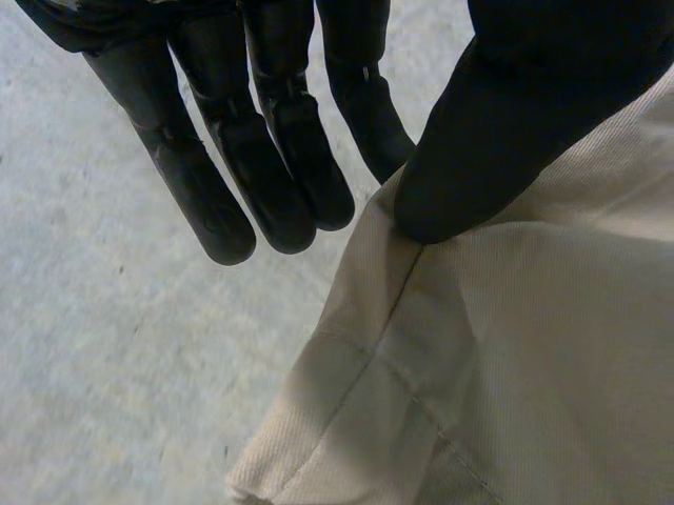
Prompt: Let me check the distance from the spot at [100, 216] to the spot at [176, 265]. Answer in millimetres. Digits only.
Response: 98

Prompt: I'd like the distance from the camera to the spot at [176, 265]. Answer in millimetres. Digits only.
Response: 469

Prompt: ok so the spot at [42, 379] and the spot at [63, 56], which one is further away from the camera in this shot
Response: spot at [63, 56]

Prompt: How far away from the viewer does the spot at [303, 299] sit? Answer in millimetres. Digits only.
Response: 505

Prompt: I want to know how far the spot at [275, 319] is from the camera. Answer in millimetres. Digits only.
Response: 491

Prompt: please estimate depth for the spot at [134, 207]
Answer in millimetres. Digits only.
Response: 467

